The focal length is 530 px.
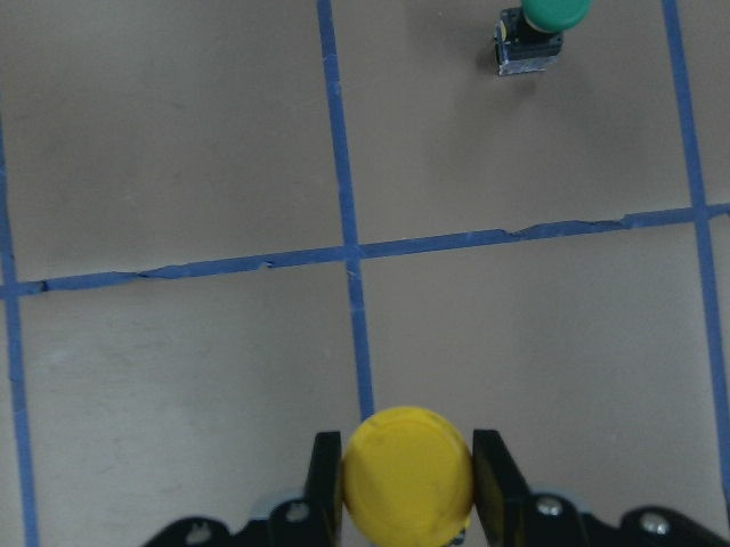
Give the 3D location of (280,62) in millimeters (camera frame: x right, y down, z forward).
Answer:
(-60, -146, 367)

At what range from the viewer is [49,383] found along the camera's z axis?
0.368 metres

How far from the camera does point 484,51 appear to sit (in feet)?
1.192

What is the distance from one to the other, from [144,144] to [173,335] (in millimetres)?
135

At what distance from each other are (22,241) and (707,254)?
473 mm

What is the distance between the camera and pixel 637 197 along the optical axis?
1.182ft

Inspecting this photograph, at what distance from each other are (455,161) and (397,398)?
0.548 ft

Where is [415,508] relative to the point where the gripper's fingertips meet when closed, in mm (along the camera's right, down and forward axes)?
(2, 8, -12)

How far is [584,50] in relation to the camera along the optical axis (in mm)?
362

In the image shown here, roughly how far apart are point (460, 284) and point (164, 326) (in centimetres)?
20.5

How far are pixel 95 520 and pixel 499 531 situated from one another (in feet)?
1.122

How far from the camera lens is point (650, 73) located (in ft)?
1.183

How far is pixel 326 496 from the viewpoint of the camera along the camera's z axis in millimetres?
122

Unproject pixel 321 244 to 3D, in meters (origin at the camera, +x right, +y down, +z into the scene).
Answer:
(-0.032, -0.020, 0.365)

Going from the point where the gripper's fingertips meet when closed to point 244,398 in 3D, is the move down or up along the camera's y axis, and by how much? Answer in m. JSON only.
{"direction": "down", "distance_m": 0.028}

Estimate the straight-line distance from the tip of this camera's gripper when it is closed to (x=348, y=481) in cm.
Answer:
1.9

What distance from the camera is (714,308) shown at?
0.359 m

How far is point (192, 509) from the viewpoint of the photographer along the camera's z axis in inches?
14.33

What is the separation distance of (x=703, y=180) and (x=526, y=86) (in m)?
0.136

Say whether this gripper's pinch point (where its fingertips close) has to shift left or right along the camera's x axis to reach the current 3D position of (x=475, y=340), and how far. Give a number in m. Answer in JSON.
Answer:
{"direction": "right", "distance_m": 0.062}

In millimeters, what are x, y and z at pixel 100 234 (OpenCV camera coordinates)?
(-185, -27, 368)

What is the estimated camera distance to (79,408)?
14.44 inches
